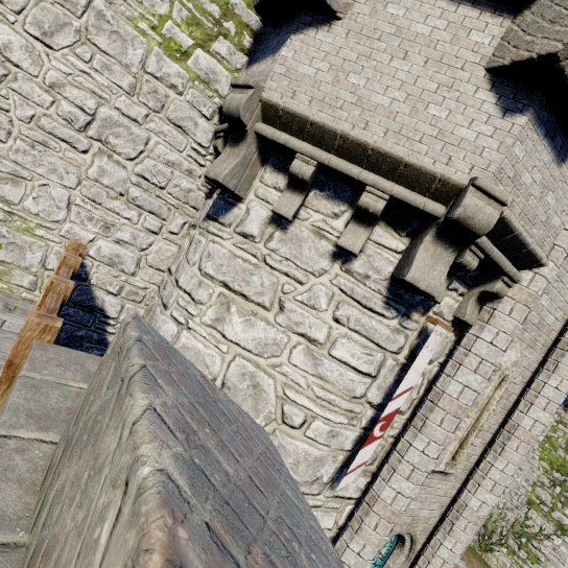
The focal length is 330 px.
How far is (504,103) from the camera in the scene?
12.9 feet

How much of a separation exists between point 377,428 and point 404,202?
318 cm

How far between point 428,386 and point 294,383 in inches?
93.5

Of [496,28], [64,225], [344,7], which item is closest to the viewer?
[496,28]

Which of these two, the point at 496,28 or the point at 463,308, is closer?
the point at 496,28

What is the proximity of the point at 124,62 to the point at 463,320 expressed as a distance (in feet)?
21.5

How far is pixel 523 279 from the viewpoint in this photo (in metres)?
5.00

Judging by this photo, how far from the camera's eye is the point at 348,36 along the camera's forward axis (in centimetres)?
441

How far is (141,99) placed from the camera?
544 centimetres

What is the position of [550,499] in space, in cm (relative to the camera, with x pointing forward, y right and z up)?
(2333, 1848, -1497)

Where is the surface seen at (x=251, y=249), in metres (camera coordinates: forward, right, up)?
(5.04, -0.50, 0.52)

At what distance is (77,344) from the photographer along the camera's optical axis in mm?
6138

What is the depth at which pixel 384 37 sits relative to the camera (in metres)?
4.30

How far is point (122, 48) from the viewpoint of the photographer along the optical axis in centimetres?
514

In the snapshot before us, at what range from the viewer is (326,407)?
476 cm

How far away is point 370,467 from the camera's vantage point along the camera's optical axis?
553 cm

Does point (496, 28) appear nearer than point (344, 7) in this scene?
Yes

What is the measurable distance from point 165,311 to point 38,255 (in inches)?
90.3

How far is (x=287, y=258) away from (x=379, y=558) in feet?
22.2

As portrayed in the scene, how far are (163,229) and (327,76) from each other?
373cm

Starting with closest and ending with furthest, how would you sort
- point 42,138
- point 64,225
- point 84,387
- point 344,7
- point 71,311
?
point 84,387 < point 344,7 < point 42,138 < point 64,225 < point 71,311

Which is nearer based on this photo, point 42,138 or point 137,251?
point 42,138

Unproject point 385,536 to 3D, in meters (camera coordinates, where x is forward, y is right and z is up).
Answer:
(5.28, 1.61, -3.99)
